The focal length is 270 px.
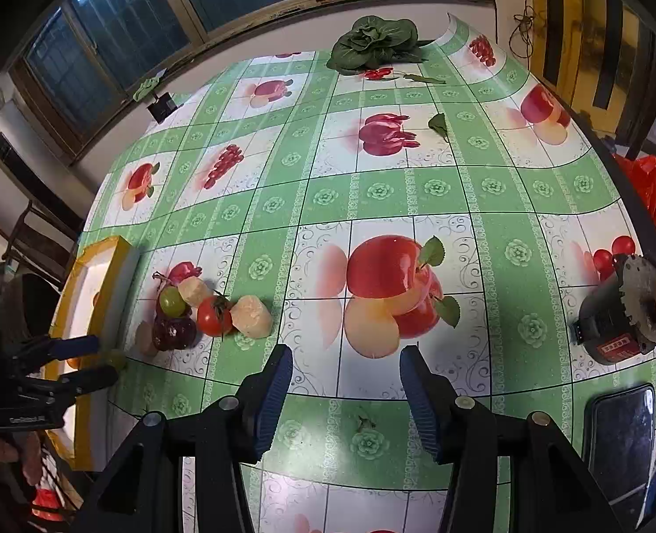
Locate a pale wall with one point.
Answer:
[116, 153]

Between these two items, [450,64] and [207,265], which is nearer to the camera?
[207,265]

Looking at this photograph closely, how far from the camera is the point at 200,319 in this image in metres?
0.181

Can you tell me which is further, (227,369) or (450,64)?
(450,64)

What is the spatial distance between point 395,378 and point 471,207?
0.143 m

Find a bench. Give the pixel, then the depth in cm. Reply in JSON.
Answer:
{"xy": [381, 189], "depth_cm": 22.6}

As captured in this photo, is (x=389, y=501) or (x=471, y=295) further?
(x=471, y=295)

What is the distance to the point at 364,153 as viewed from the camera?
0.257 metres

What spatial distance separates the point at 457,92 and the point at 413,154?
167 mm

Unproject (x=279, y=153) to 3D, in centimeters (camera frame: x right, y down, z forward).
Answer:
(-5.8, -13.3, 29.8)

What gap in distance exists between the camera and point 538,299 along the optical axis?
0.464 feet

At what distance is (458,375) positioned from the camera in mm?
138

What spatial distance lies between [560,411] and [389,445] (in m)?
0.112

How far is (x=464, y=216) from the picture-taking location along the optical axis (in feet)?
0.622

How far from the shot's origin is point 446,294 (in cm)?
16.5

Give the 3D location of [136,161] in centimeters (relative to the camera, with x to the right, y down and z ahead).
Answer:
(-35.9, -20.1, 38.6)

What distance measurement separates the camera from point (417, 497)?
10.7cm

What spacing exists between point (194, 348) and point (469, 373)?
208mm

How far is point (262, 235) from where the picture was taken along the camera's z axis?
239mm

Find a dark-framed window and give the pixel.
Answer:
[130,17]
